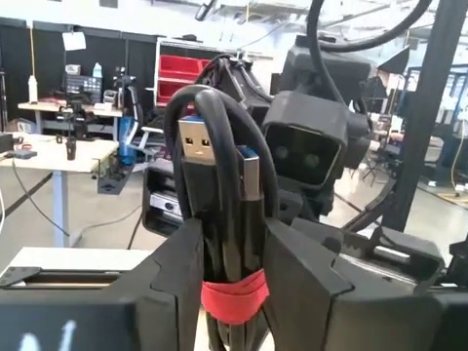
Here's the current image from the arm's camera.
Before approaching the silver USB plug @ (195, 143), the arm must first move 0.013 metres left and 0.031 metres up.
